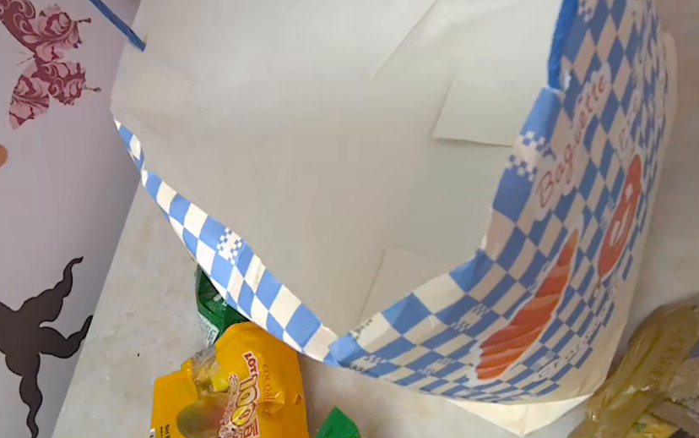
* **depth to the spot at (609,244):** 26.2 centimeters
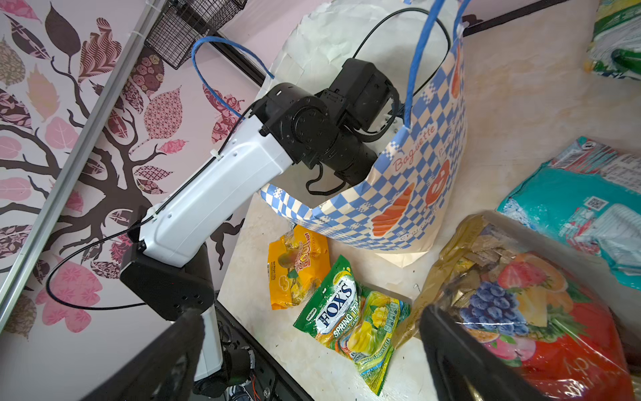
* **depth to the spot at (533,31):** 37.8 centimeters
